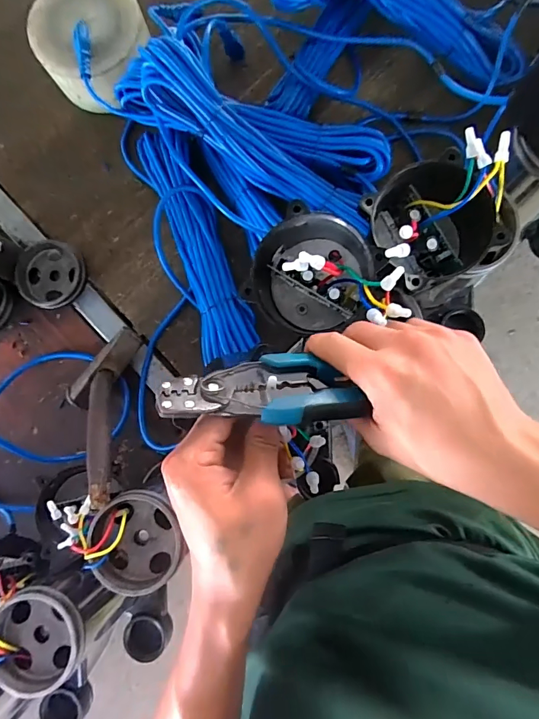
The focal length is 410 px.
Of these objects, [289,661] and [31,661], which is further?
[31,661]

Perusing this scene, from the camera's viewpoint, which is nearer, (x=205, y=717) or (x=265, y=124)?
(x=205, y=717)

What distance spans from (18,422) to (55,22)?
547 millimetres

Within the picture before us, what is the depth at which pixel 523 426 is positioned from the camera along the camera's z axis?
226mm

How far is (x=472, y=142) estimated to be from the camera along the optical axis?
0.31m

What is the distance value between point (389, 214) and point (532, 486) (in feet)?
0.86

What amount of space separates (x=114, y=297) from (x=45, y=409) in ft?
0.63

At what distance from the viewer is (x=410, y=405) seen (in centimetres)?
22.6

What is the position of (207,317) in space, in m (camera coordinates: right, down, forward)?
(-0.079, -0.054, 0.529)

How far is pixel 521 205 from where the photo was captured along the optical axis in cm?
45.3

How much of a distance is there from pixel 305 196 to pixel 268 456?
0.38 m

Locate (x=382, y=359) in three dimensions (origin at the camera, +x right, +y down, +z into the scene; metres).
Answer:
(0.064, 0.000, 0.232)

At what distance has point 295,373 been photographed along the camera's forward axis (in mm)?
278

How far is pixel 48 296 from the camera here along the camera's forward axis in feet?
1.92

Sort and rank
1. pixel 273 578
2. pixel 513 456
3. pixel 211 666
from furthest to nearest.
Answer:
pixel 273 578, pixel 211 666, pixel 513 456

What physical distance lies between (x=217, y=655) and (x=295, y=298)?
0.888ft

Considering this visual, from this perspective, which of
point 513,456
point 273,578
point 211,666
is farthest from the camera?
point 273,578

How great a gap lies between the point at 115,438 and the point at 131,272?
0.770 ft

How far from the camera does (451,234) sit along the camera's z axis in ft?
1.22

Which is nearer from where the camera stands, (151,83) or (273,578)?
(273,578)

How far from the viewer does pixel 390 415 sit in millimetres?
234

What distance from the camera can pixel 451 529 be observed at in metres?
0.37

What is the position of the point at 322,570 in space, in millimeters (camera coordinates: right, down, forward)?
(45, 179, 349)
